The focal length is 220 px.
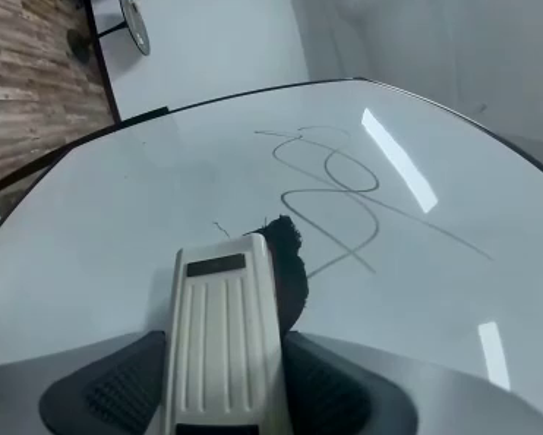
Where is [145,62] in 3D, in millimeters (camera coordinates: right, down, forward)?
(-1345, -1825, 1987)

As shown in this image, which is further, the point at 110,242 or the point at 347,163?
the point at 347,163

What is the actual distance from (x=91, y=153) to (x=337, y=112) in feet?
1.709

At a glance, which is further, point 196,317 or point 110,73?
point 110,73

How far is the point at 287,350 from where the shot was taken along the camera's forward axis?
8.2cm

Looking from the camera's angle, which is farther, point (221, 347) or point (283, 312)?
point (283, 312)

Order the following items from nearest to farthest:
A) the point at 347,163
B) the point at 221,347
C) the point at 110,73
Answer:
the point at 221,347
the point at 347,163
the point at 110,73

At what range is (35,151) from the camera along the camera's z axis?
970 mm

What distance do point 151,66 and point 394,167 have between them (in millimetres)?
2866

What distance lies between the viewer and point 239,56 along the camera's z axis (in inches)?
88.67

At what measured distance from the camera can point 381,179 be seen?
0.214 m

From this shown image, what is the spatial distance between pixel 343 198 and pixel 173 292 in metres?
0.158

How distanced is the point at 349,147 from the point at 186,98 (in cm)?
263.9

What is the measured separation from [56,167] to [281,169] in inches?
21.70

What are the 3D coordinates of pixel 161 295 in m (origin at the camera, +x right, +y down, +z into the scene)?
(-0.073, 0.053, 0.132)

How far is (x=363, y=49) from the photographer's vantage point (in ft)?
8.236

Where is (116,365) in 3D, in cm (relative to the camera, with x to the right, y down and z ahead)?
(-4.6, 4.7, 5.0)

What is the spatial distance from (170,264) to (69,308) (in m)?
0.093

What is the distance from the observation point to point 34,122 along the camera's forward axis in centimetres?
95.4

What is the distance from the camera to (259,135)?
0.318 m

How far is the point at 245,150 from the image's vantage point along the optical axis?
0.285m

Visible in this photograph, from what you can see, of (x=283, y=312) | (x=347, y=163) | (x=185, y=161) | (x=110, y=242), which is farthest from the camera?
(x=185, y=161)

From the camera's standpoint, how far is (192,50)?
2.082 m
